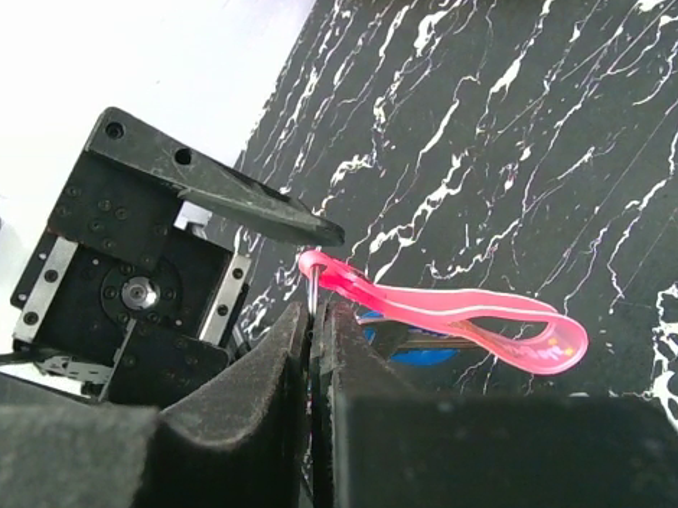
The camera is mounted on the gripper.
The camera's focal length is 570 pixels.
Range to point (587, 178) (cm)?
32.6 cm or so.
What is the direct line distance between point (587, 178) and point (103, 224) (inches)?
Straight line: 10.3 in.
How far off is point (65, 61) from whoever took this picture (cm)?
That's 65.0 cm.
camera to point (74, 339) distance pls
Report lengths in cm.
That's 25.2 cm.
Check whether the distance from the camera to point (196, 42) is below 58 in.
yes
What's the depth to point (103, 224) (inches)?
Around 9.9 in.
